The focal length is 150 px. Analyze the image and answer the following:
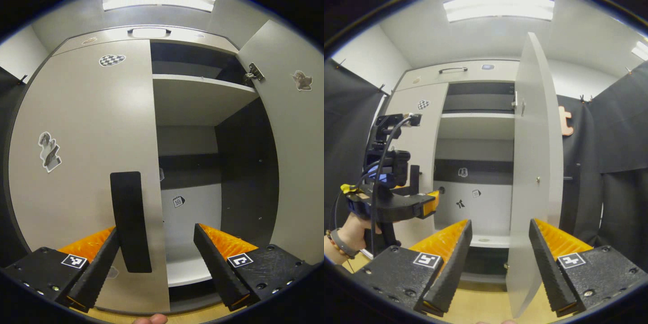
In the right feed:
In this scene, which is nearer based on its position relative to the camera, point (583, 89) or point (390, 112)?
point (390, 112)

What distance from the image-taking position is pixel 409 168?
0.39 metres

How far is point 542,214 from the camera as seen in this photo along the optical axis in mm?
142

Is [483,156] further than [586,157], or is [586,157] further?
[586,157]

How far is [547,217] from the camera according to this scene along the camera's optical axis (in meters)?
0.12

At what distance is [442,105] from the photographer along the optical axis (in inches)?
16.71

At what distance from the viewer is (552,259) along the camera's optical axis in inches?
2.55

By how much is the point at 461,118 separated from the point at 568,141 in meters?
0.84

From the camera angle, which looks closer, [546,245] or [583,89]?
[546,245]

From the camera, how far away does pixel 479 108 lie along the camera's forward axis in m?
0.69

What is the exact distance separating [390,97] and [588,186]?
4.326 feet

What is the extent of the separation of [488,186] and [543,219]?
0.57 meters

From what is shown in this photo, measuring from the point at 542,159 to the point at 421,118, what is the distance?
1.344 ft

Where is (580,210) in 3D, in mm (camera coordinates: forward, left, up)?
(844, -685, -403)

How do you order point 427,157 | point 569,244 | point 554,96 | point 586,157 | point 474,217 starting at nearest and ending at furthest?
point 569,244 < point 554,96 < point 427,157 < point 474,217 < point 586,157

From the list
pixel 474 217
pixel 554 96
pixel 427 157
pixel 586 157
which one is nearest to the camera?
pixel 554 96

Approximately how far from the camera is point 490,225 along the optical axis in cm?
67.4

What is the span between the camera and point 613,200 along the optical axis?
0.69 metres

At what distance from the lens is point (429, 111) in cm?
41.9

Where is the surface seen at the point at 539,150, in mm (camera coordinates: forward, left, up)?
(172, -66, 17)

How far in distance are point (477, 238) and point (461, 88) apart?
0.64 m

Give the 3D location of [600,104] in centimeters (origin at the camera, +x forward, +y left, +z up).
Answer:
(79.4, -90.7, 54.2)

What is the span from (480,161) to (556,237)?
638mm
